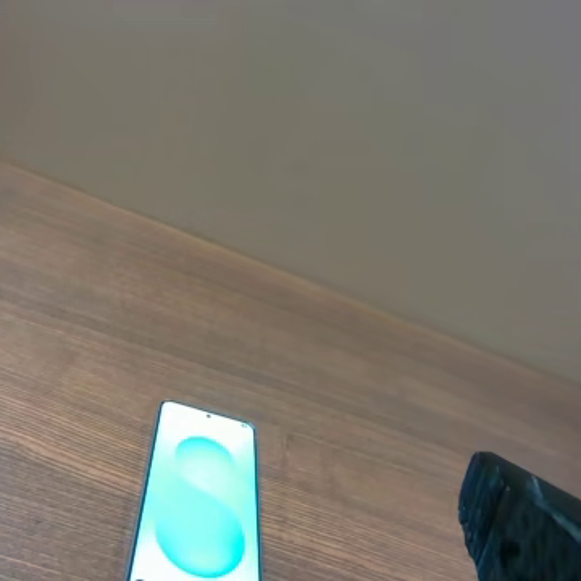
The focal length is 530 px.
(1) What's the offset between my fingertips and the phone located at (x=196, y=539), per axis of my own frame? Report lengths in millimetres.
Solution: Move the gripper 11mm left, 171mm down and 122mm forward.
